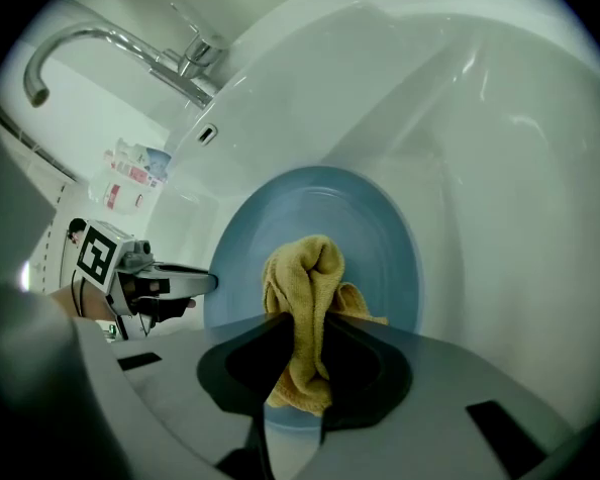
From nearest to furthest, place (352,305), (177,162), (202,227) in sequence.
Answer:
(352,305)
(177,162)
(202,227)

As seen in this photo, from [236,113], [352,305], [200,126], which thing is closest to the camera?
[352,305]

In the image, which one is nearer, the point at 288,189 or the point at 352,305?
the point at 352,305

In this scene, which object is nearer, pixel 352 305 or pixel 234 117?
pixel 352 305

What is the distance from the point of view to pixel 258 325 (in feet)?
0.24

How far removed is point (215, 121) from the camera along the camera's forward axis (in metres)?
0.14

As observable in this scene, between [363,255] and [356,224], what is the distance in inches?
1.06

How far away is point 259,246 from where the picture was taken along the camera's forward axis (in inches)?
7.80

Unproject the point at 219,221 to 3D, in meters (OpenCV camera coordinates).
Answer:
(-0.164, -0.037, 0.292)

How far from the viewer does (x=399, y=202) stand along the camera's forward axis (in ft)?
0.37

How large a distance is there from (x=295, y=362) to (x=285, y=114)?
20.4 centimetres

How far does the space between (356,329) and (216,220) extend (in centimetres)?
32.2

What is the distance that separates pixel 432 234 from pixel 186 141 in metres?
0.33

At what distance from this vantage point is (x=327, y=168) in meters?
0.14

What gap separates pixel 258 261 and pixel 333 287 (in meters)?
0.12

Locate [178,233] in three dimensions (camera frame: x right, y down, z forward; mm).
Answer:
(-329, -18, 354)

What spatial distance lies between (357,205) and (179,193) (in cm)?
43.9

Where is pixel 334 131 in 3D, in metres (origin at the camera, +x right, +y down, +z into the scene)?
(0.030, -0.096, 0.118)

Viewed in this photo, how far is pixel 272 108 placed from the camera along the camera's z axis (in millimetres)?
118

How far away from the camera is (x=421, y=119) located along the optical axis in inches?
3.00

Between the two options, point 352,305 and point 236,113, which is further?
point 236,113

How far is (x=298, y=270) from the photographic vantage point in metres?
0.10

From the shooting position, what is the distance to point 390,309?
0.314 feet
